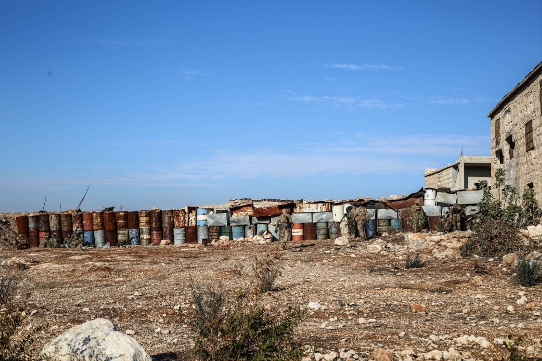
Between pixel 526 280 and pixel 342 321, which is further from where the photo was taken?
pixel 526 280

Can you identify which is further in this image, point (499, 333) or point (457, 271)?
point (457, 271)

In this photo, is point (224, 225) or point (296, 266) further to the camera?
point (224, 225)

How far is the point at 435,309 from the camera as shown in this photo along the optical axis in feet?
21.6

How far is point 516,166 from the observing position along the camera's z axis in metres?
14.5

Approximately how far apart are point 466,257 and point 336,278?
365 centimetres

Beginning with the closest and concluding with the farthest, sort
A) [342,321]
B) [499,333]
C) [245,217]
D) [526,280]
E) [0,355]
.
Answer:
[0,355] < [499,333] < [342,321] < [526,280] < [245,217]

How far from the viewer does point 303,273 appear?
1002cm

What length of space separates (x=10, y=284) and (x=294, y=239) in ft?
39.0

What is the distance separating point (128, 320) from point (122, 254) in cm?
940

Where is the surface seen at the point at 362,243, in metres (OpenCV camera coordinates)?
(2.97, 2.06, 14.96)

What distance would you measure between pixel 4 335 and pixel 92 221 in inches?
597

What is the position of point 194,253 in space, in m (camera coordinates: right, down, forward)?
(-2.59, 2.45, 15.48)

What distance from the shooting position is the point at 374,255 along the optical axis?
1264 cm

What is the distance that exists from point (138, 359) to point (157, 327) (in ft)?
6.69

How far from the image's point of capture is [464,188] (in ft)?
68.8

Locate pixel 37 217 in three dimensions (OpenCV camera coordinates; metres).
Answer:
(-9.73, 1.55, 19.17)

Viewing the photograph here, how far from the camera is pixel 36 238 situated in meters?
19.1

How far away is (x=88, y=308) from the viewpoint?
723cm

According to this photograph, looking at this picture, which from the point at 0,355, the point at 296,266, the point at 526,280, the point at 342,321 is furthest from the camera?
the point at 296,266

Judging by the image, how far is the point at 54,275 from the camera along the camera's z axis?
10.9 metres

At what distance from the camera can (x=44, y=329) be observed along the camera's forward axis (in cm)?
605

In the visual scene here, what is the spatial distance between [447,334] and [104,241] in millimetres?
16626
